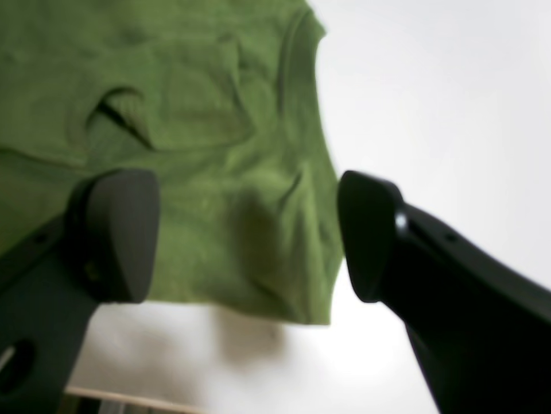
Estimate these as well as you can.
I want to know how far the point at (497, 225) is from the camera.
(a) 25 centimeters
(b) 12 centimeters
(a)
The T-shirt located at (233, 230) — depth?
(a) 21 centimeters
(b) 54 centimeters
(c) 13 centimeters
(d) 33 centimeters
(a)
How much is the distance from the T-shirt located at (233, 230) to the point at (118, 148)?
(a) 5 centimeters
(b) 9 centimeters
(b)
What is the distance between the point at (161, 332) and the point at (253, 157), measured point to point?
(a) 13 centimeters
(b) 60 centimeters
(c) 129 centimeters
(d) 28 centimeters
(a)
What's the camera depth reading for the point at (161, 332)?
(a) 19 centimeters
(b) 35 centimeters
(a)
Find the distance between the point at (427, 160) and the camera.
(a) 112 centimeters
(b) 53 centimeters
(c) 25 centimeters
(c)
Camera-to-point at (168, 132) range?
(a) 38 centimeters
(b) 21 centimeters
(b)
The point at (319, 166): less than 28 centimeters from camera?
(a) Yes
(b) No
(a)
